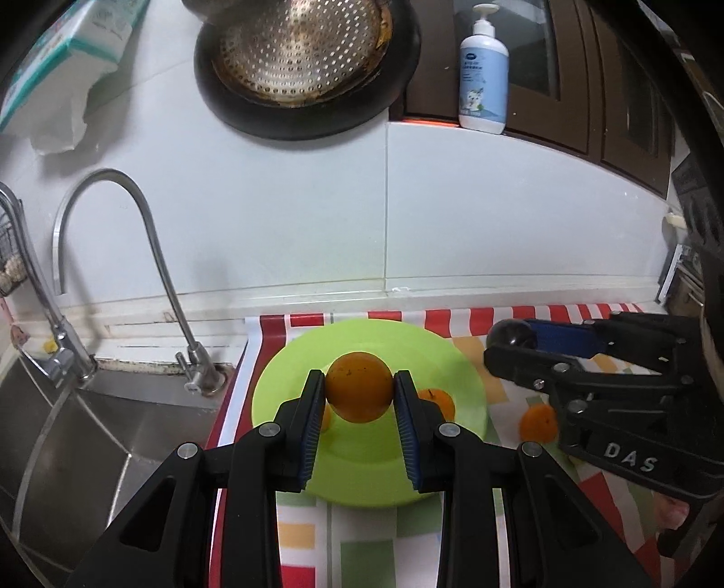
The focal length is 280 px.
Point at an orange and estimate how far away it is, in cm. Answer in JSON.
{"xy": [358, 382], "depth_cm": 10.7}
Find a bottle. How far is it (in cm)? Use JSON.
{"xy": [476, 117], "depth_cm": 24.4}
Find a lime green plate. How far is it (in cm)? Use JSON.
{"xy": [358, 466], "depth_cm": 19.5}
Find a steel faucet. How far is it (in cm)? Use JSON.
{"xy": [202, 374], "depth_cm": 26.0}
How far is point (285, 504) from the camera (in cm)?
17.1
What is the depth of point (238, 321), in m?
0.338
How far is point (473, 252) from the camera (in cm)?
32.6
